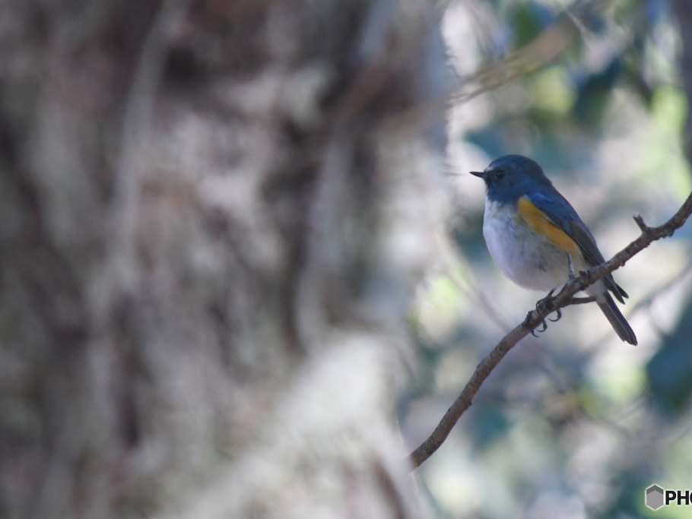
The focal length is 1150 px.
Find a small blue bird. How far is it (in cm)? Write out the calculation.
Position in the image: (542, 235)
Edges: (486, 169), (634, 343)
Size in pixels = sqrt((634 - 486)^2 + (343 - 169)^2) = 228 px
True size: about 12.0 cm
Depth = focal length * true size / size in pixels = 1150 * 12.0 / 228 = 60.5 cm
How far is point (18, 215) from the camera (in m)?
0.304
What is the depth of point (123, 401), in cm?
30.2
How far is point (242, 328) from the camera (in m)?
0.312
